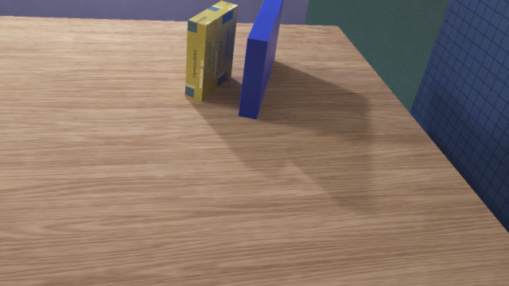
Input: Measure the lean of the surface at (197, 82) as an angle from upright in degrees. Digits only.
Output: 0
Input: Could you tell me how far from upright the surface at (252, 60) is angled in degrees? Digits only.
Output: 0
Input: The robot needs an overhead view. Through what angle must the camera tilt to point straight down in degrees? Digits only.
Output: 54
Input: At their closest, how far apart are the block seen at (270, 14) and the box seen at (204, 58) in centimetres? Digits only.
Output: 4
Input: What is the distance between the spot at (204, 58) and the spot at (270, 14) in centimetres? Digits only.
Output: 13
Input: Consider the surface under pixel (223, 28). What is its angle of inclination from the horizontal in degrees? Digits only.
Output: 90
